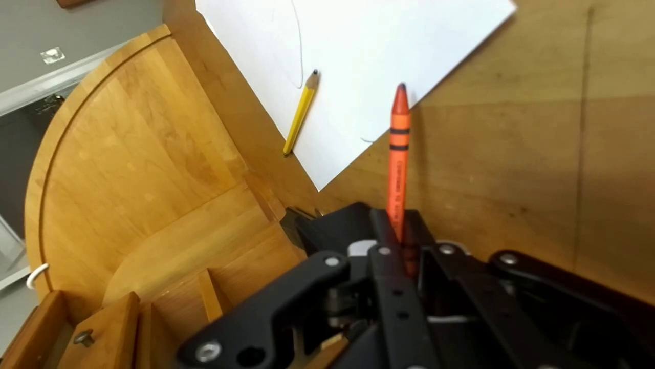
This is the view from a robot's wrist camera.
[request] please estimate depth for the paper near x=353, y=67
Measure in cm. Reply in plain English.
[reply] Looking through the camera, the paper near x=353, y=67 is about 18.8cm away.
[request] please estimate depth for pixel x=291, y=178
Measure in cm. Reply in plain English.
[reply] Looking through the camera, pixel x=291, y=178 is about 43.5cm away.
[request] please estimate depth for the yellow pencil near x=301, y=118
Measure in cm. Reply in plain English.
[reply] Looking through the camera, the yellow pencil near x=301, y=118 is about 28.4cm away.
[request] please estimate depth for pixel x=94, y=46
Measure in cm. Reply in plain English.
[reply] Looking through the camera, pixel x=94, y=46 is about 255.0cm away.
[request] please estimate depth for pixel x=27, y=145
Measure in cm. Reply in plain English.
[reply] Looking through the camera, pixel x=27, y=145 is about 269.7cm away.
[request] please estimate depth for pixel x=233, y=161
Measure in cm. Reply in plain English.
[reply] Looking through the camera, pixel x=233, y=161 is about 68.3cm away.
